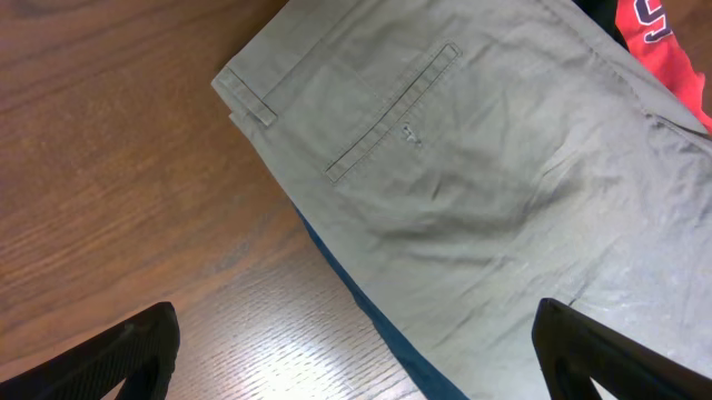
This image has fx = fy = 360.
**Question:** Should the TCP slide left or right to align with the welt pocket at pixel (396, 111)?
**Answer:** right

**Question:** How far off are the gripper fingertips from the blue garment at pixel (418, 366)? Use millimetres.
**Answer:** 243 mm

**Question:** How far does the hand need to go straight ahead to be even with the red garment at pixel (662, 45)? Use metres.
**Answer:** 0.279 m

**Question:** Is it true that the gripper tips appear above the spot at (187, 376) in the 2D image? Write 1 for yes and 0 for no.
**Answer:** 1

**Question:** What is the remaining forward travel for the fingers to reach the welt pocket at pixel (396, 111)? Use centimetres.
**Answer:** 20.4 cm

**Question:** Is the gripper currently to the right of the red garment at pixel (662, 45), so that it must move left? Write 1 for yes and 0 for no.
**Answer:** 0

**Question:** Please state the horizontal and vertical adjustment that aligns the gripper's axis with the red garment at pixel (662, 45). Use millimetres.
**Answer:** right: 275 mm, up: 63 mm

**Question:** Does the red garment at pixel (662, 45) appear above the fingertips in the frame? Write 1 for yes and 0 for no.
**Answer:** 1

